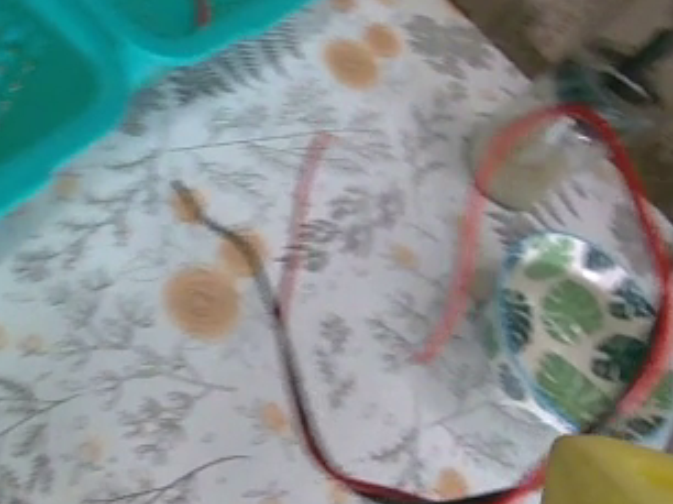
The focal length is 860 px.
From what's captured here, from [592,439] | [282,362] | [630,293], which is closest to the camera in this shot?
[592,439]

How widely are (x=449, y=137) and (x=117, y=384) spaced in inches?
11.67

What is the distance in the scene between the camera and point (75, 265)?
0.408m

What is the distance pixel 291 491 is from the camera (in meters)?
0.417

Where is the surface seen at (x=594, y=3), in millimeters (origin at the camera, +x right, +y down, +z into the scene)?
(196, -190, 662)

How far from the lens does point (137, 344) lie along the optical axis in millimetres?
408

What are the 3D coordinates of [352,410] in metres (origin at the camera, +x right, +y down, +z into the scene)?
(0.007, 0.081, 0.454)

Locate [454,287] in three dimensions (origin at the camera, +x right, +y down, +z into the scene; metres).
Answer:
(0.069, 0.020, 0.528)

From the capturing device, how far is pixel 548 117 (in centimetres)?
52.9

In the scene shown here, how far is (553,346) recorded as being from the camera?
532 millimetres

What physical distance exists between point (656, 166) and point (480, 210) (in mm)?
221

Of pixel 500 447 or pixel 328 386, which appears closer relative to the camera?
pixel 328 386

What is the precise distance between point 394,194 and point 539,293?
0.342ft

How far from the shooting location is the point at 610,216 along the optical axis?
2.082ft

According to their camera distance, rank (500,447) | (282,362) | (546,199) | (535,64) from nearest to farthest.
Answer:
(282,362), (500,447), (546,199), (535,64)

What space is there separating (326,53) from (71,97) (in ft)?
0.826

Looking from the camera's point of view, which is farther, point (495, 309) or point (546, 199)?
point (546, 199)

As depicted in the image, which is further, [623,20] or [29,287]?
[623,20]

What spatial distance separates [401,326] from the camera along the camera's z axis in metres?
0.495

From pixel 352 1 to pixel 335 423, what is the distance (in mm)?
306

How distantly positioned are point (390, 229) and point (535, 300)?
0.318 feet

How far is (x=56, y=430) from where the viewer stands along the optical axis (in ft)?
1.216

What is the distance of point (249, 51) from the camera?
52.9 centimetres
